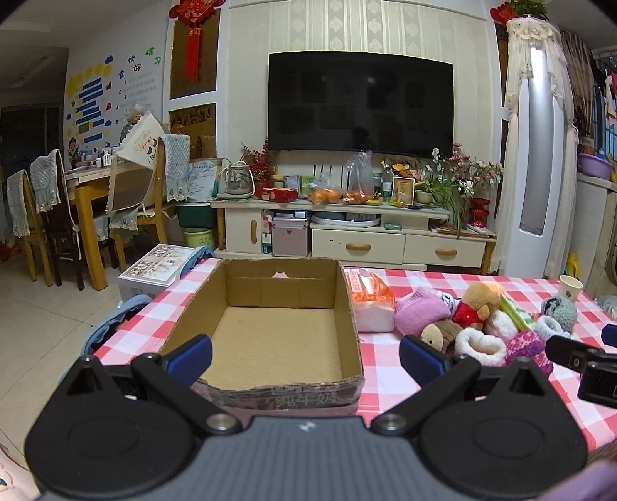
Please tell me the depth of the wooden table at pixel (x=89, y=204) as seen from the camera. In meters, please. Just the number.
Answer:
1.22
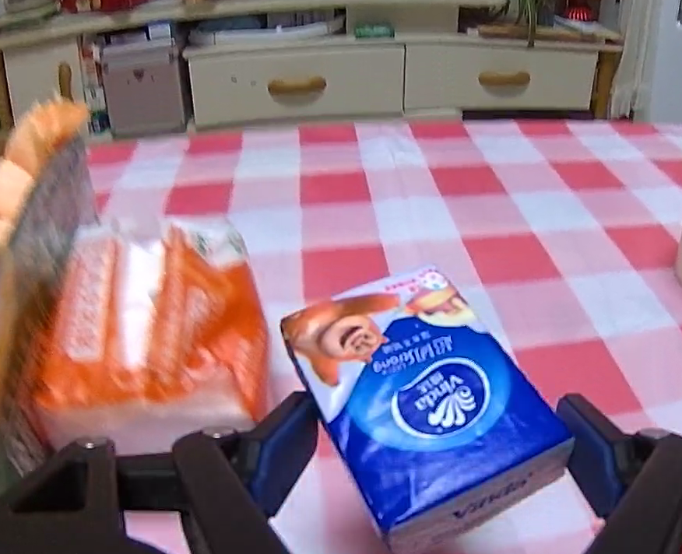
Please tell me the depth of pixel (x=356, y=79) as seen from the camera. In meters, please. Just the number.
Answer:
1.30
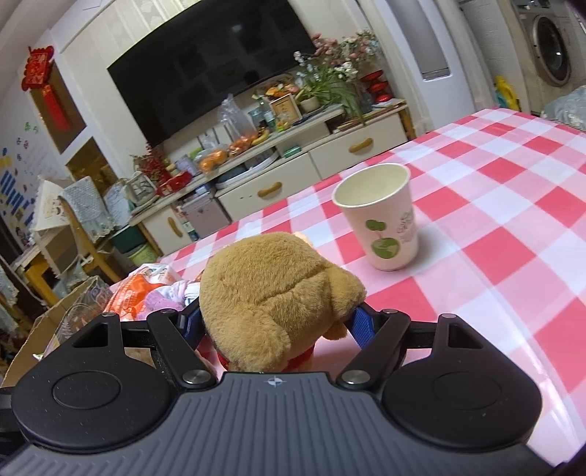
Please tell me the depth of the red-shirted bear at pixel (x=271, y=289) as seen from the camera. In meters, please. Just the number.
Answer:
0.10
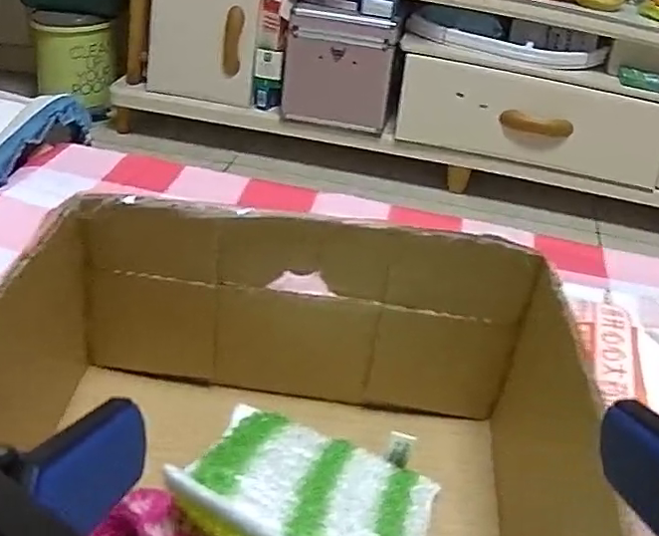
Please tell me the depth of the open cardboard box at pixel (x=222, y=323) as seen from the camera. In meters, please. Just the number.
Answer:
0.32
